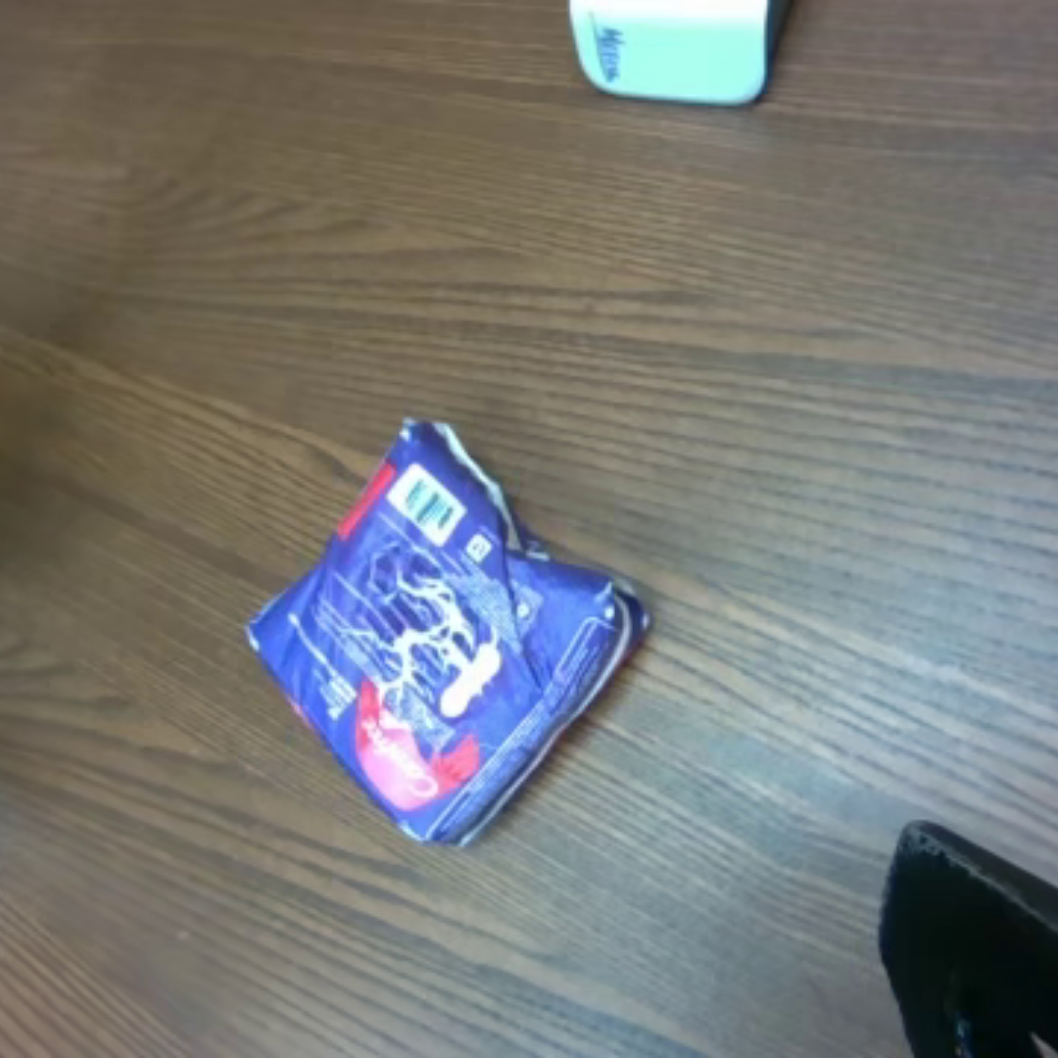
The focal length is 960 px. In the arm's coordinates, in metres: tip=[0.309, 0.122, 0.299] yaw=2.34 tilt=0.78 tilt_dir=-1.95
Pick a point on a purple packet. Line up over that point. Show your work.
Purple packet: at (442, 645)
Spot straight below the gripper: (713, 810)
Error right in the picture ≈ -0.090 m
Error up in the picture ≈ 0.061 m
Picture right, in the arm's axes = (cos(yaw), sin(yaw)) = (cos(2.34), sin(2.34)) = (-0.696, 0.718)
Picture up, in the arm's axes = (-sin(yaw), cos(yaw)) = (-0.718, -0.696)
Move = error right × picture right + error up × picture up = -0.090 × (-0.696, 0.718) + 0.061 × (-0.718, -0.696) = (0.019, -0.107) m
Target = tip + move = (0.309, 0.122) + (0.019, -0.107) = (0.328, 0.015) m
Distance to move = √(0.019² + (-0.107)²) = 0.109 m
Lined up before moving (within 0.02 m)? 0.109 ≥ 0.02, so no
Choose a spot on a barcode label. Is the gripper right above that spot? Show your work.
Barcode label: at (421, 501)
Spot straight below the gripper: (713, 810)
Error right in the picture ≈ -0.100 m
Error up in the picture ≈ 0.120 m
Picture right, in the arm's axes = (cos(yaw), sin(yaw)) = (cos(2.34), sin(2.34)) = (-0.696, 0.718)
Picture up, in the arm's axes = (-sin(yaw), cos(yaw)) = (-0.718, -0.696)
Move = error right × picture right + error up × picture up = -0.100 × (-0.696, 0.718) + 0.120 × (-0.718, -0.696) = (-0.017, -0.155) m
Target = tip + move = (0.309, 0.122) + (-0.017, -0.155) = (0.292, -0.033) m
Distance to move = √((-0.017)² + (-0.155)²) = 0.156 m
Lined up (within 0.02 m)? 0.156 ≥ 0.02, so no
